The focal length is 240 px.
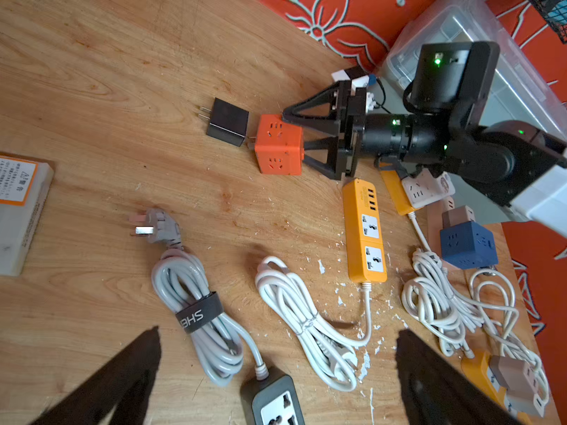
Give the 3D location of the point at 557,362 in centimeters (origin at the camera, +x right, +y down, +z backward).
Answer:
(63.2, 32.6, -58.1)

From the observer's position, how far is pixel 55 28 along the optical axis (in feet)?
0.87

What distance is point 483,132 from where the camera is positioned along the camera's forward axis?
251mm

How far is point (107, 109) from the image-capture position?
27.0cm

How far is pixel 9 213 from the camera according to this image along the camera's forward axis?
192 millimetres

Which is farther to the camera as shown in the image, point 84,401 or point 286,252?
point 286,252

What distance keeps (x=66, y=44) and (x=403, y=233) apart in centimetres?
57.2

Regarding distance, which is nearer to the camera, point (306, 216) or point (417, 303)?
point (306, 216)

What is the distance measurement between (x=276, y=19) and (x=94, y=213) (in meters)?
0.48

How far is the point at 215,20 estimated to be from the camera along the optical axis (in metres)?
0.39

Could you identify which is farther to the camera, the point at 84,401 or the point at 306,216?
the point at 306,216

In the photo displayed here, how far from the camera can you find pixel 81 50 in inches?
10.79

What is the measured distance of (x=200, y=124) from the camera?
32.3cm

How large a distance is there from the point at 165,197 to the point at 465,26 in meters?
0.48

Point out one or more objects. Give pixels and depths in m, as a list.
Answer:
- desk [78, 92]: 0.260 m

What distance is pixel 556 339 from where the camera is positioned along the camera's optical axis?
59.2cm

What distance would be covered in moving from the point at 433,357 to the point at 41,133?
35.4 cm

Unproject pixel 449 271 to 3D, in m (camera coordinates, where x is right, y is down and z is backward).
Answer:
(0.334, 0.110, -0.496)
